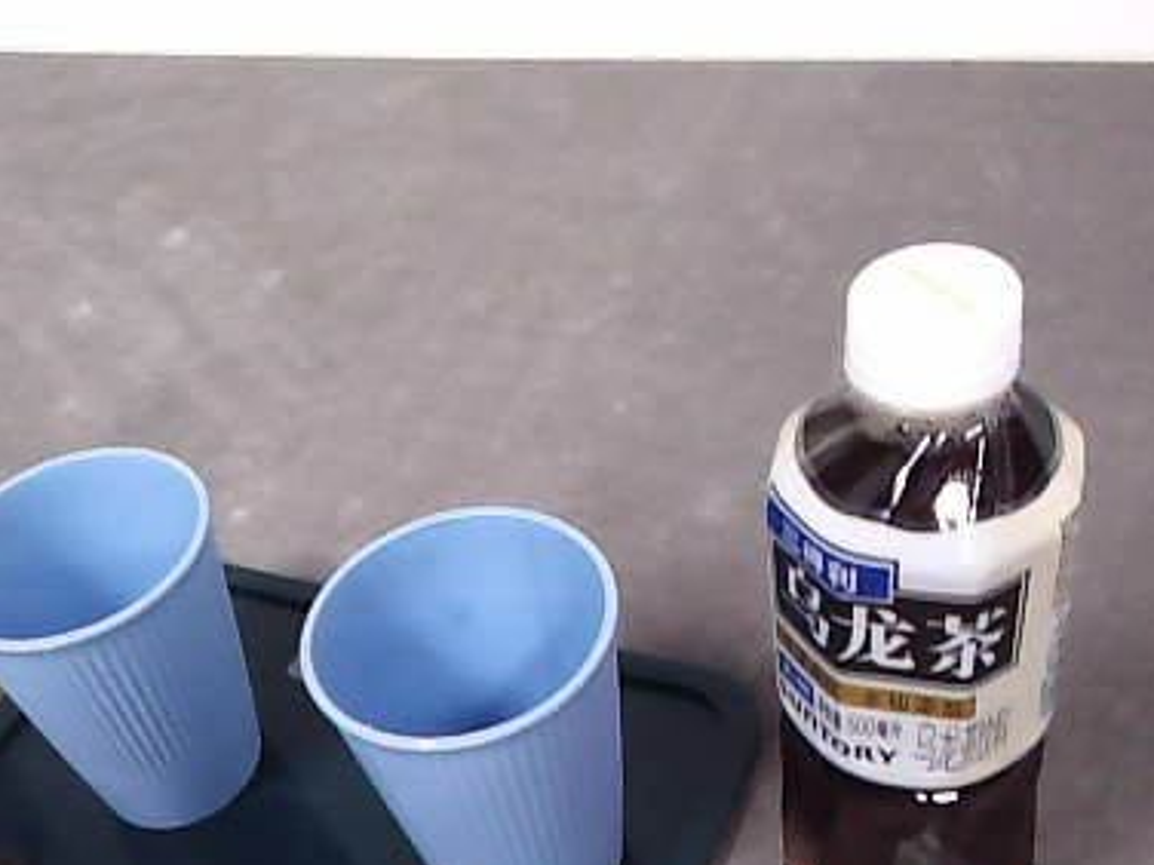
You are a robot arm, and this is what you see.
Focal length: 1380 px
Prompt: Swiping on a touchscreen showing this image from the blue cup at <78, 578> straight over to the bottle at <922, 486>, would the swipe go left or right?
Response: Right

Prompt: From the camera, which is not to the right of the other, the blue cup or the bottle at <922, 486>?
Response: The blue cup

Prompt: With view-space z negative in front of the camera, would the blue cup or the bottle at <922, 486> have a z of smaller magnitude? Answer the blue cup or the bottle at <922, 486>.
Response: The bottle

